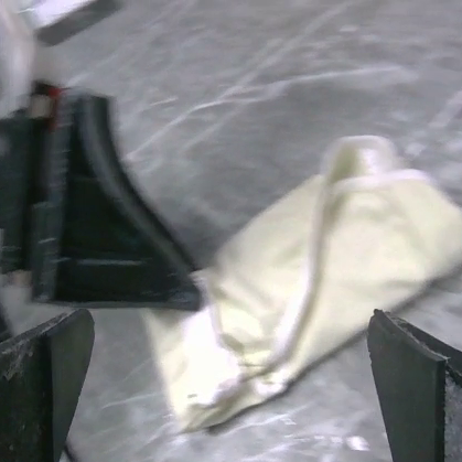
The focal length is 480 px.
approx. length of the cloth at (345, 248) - 7 inches
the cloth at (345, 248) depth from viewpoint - 10 inches
